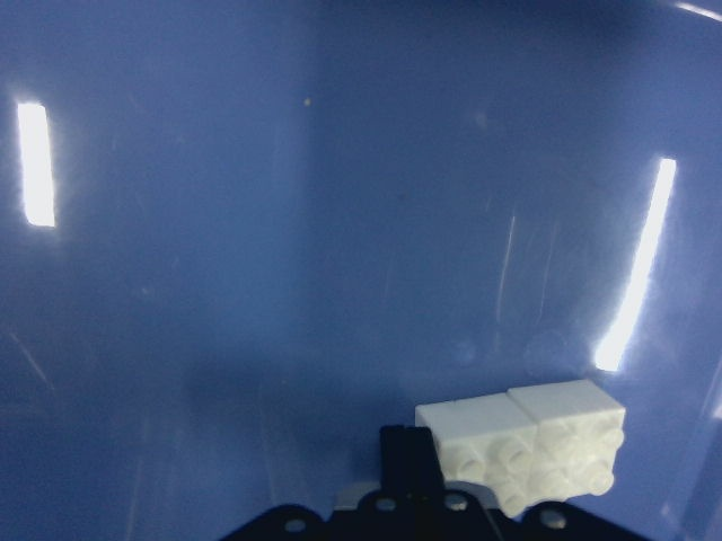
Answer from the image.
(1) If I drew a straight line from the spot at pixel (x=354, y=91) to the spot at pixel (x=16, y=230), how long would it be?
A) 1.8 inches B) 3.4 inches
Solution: B) 3.4 inches
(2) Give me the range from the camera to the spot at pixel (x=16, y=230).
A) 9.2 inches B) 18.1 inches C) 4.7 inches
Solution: C) 4.7 inches
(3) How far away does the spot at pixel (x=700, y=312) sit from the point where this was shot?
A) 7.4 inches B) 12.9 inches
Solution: A) 7.4 inches
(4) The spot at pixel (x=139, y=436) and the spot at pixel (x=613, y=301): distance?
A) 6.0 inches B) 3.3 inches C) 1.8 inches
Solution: A) 6.0 inches
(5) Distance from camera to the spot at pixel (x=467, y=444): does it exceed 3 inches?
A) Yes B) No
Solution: A) Yes
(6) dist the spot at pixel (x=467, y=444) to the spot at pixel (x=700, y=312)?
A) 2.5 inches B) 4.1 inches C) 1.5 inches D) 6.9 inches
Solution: B) 4.1 inches
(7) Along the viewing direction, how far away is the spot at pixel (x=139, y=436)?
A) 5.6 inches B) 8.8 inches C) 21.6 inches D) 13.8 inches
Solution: A) 5.6 inches
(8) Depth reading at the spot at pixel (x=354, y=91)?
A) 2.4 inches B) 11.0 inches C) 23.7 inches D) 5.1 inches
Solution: D) 5.1 inches
